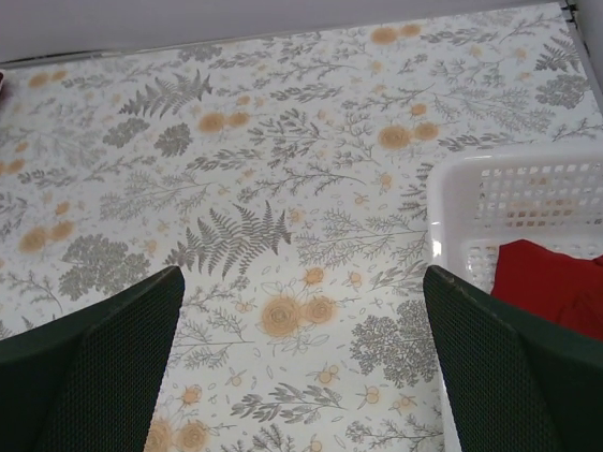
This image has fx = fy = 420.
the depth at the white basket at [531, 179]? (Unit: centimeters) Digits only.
38.0

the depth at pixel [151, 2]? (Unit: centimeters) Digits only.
69.1

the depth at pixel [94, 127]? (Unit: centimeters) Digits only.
65.5

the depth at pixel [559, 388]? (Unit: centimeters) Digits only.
6.9

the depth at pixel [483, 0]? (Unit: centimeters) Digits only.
63.6

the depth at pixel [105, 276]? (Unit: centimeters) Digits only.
51.2

